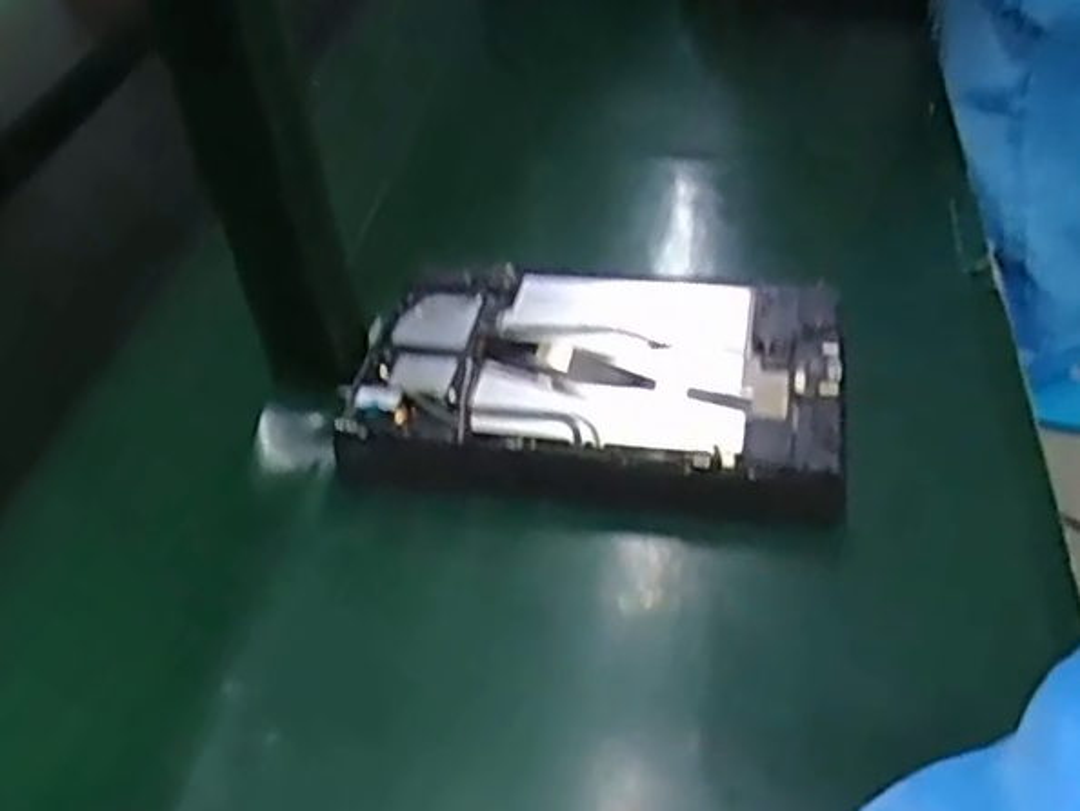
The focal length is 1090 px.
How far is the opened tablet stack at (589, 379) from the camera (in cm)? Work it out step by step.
Opposite edges: (344, 389), (846, 414)
Actual size ~ 25.9 cm
Apparent size = sqrt((846 - 344)**2 + (414 - 389)**2) = 503 px
Depth = focal length * actual size / apparent size = 1090 * 25.9 / 503 = 56.1 cm
